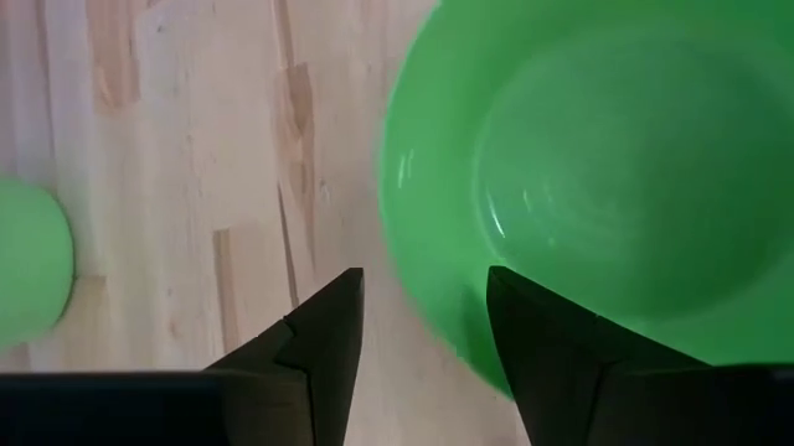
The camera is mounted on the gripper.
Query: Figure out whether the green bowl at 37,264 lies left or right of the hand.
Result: left
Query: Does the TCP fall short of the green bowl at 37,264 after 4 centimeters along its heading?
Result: yes
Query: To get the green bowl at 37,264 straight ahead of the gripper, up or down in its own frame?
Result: down
